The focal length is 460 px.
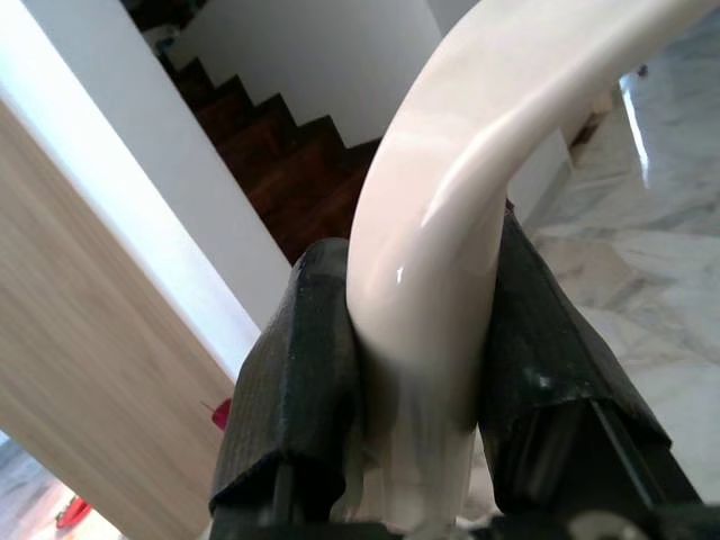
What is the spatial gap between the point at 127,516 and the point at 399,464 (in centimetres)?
133.8

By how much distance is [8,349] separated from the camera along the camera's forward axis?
96.4 centimetres

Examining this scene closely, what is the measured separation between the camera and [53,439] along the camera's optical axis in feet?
3.33

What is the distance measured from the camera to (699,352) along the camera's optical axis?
0.95 meters

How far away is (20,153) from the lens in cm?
99.6

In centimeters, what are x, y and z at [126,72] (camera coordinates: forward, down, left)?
(79.6, -33.0, 41.3)

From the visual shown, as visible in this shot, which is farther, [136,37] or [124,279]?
[124,279]

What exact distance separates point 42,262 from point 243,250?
1.641ft

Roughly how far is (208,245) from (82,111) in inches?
12.46

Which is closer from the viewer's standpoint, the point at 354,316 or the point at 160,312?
the point at 354,316

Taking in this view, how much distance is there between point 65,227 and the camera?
1049 mm

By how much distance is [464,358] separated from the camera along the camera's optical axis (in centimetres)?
6.3

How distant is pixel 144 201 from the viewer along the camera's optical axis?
859mm

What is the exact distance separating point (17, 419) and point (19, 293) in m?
0.27

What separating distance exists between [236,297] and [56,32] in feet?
1.75

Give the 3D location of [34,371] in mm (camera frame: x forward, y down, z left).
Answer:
(994, 246, 721)

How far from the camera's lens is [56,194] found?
3.407 ft

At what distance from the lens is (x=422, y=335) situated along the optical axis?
6.0 centimetres

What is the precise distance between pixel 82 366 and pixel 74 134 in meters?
0.54

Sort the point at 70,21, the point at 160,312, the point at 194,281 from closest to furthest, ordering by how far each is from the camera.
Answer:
the point at 70,21 < the point at 194,281 < the point at 160,312

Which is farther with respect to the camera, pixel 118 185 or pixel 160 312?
pixel 160 312

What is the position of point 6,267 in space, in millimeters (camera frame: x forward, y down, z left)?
(970, 15, 762)

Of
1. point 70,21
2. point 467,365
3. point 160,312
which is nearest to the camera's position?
point 467,365
